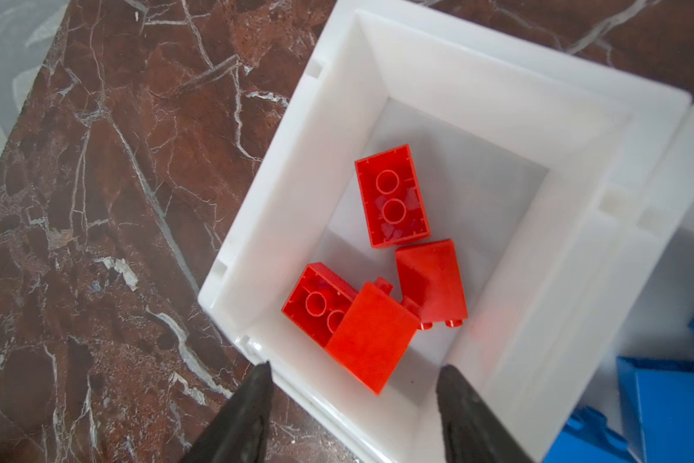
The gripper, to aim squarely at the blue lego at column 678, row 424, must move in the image down.
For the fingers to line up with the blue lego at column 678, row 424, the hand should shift five inches to the right.
